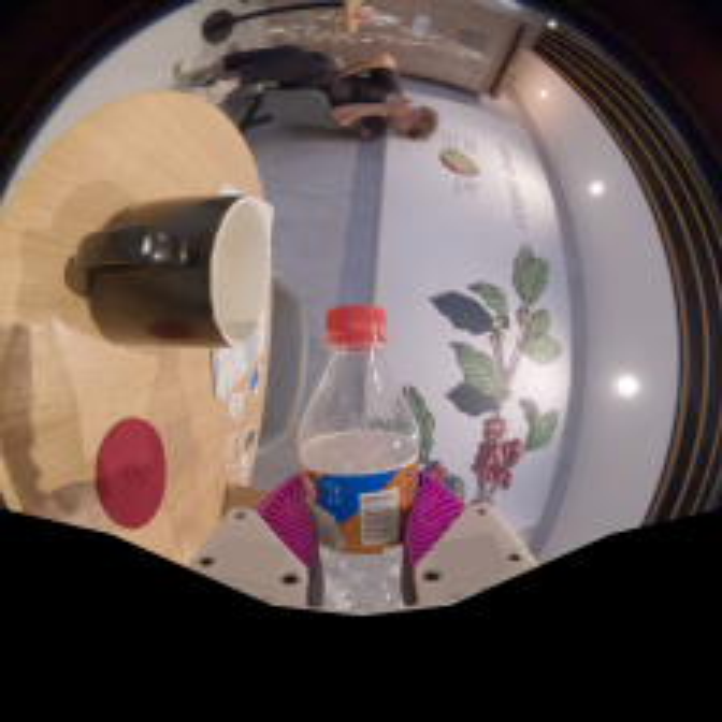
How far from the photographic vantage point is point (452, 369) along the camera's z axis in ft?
4.258

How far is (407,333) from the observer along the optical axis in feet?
4.247

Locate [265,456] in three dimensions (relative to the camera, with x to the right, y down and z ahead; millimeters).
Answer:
(-476, 480, 1298)

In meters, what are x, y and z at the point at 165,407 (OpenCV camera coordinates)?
(-0.190, 0.047, 0.223)

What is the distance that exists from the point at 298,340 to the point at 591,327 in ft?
5.838

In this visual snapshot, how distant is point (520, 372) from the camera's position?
1.314 m

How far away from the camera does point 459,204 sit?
1333 millimetres

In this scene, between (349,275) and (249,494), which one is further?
(349,275)

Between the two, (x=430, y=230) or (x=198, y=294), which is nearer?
(x=198, y=294)

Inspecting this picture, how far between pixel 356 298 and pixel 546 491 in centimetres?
162.4

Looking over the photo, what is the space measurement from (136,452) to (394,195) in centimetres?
154.6

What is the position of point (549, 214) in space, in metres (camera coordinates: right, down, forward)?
(1.258, -0.973, 1.369)

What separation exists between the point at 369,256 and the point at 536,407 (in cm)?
121.1

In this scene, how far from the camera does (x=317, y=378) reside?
4.372ft

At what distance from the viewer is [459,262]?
131.7 cm

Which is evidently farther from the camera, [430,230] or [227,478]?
[430,230]

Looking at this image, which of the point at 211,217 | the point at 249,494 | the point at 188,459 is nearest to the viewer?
the point at 211,217

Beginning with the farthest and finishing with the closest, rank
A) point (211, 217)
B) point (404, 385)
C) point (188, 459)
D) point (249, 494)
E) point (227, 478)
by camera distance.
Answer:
1. point (404, 385)
2. point (227, 478)
3. point (249, 494)
4. point (188, 459)
5. point (211, 217)

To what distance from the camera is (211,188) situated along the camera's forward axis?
0.767 feet

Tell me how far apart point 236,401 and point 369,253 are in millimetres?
1138

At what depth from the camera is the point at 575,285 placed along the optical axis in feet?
4.466

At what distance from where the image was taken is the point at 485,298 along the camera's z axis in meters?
1.316

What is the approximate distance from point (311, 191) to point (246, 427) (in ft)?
4.517
